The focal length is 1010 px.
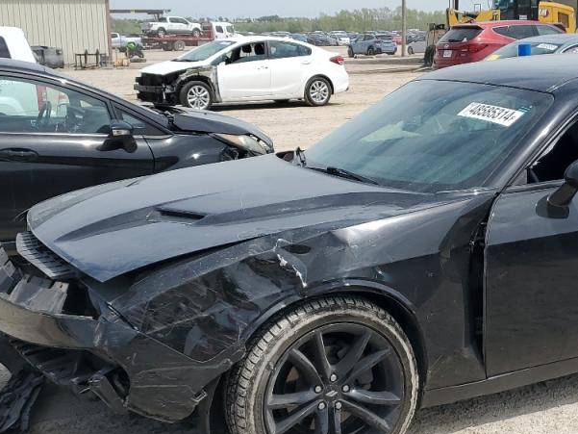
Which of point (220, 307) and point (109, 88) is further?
point (109, 88)

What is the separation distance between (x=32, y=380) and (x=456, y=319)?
1.90 metres

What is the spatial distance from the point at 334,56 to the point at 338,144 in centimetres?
1733

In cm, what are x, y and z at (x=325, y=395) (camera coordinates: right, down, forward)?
(14, 68, 384)

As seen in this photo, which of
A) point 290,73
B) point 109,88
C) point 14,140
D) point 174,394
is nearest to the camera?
point 174,394

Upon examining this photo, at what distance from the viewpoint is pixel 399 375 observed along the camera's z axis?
3.94 m

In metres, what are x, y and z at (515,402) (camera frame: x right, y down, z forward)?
(1.05, 0.87, 4.63)

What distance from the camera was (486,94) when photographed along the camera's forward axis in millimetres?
4725

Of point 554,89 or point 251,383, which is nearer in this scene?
point 251,383

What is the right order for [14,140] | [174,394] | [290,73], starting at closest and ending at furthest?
[174,394] < [14,140] < [290,73]

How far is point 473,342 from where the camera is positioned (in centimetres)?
407

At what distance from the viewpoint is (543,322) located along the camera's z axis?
4.14 metres

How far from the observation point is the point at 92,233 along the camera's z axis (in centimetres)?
424

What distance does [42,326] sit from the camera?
379 cm

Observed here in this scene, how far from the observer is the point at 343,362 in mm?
3858

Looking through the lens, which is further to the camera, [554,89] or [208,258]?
[554,89]

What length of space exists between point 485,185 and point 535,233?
0.29m

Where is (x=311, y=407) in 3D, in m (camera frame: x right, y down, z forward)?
(0.08, 0.72, 3.82)

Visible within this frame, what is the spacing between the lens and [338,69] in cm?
2193

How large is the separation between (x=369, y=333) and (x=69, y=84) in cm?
435

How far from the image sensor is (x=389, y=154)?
468cm

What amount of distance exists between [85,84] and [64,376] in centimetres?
412

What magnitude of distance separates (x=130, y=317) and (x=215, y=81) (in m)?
17.3
